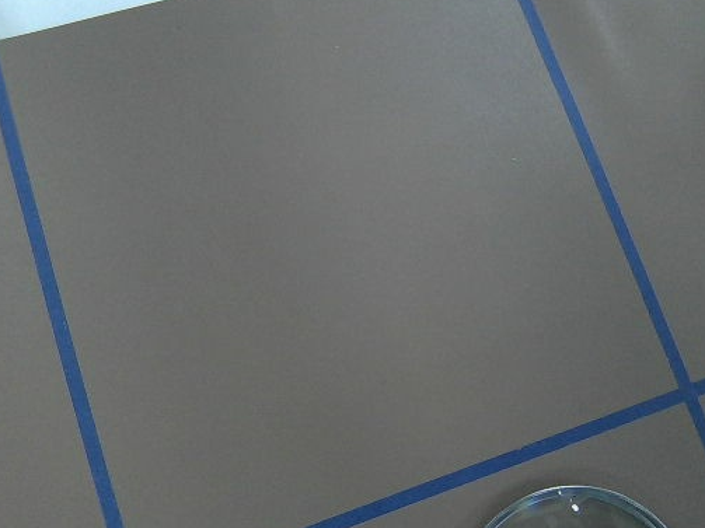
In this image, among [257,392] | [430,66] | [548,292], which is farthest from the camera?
[430,66]

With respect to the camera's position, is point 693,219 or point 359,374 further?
point 693,219

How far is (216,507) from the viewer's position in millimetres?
424

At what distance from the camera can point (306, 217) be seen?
473mm

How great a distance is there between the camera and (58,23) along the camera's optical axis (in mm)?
591

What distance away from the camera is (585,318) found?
471mm

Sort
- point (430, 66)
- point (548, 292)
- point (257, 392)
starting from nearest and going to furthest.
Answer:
point (257, 392) < point (548, 292) < point (430, 66)

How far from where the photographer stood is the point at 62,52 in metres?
0.489

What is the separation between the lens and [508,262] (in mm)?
476

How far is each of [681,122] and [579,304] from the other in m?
0.173

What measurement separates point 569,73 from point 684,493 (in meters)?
0.325

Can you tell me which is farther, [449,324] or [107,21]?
[107,21]

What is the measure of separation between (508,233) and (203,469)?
27.2 centimetres

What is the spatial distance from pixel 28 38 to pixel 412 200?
30.7cm

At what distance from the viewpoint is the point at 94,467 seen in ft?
1.393

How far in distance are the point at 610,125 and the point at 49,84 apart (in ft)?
1.382

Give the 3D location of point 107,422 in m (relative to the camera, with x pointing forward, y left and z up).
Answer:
(0.432, 0.163, -0.106)

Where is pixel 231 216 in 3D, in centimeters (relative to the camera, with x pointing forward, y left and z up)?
(47.0, 8.6, 3.4)

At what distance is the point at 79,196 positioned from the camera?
0.465 m

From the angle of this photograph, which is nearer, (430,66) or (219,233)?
(219,233)

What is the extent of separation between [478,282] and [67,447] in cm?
30.3

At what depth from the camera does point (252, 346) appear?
0.450 meters

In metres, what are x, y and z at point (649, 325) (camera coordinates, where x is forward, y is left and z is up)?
(0.473, -0.219, -0.045)
